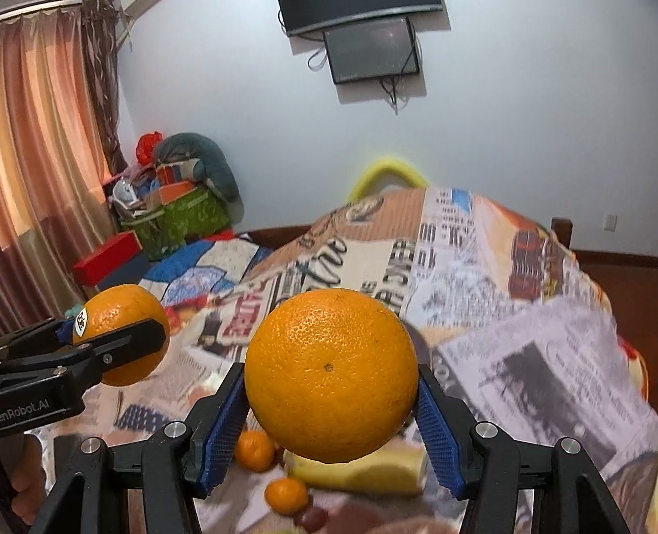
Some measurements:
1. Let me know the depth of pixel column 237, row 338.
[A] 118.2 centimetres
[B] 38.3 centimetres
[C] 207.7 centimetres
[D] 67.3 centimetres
[B] 38.3 centimetres
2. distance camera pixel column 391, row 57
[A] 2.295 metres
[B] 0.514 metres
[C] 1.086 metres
[C] 1.086 metres
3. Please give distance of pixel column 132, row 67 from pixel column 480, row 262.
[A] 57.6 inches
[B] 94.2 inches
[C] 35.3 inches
[B] 94.2 inches
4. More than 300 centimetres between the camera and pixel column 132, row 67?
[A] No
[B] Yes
[A] No
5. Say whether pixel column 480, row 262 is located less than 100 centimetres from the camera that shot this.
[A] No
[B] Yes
[B] Yes
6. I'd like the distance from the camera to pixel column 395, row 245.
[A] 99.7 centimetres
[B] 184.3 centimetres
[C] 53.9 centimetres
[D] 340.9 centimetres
[C] 53.9 centimetres
